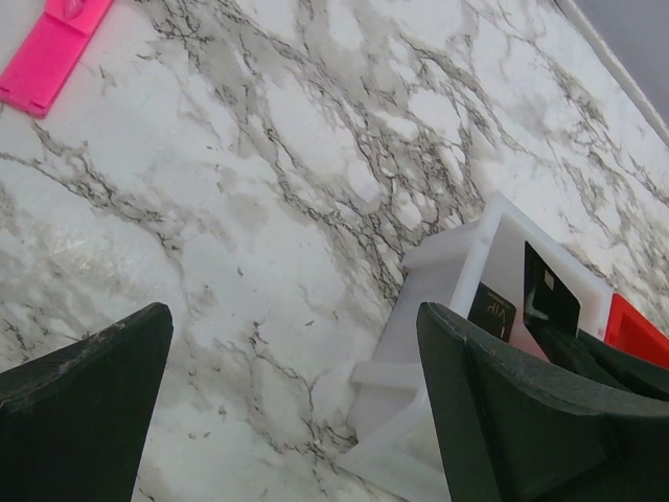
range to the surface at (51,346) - 22 centimeters
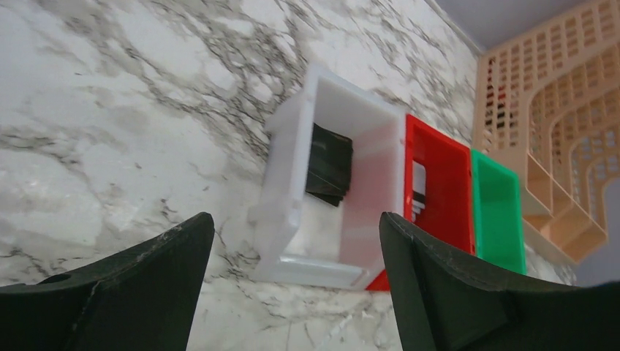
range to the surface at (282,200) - 24 centimeters
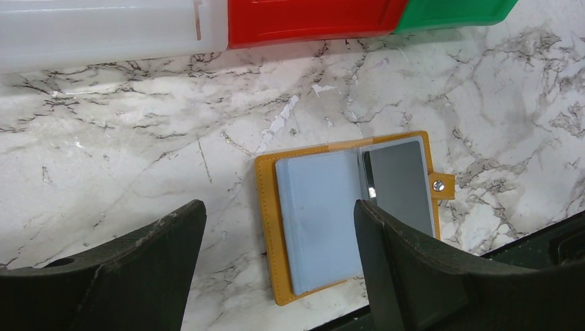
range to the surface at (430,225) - 25 centimeters
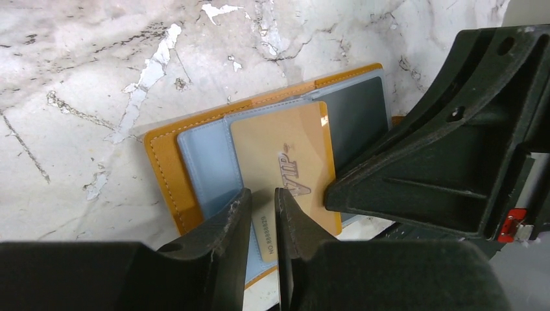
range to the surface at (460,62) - 15 centimeters
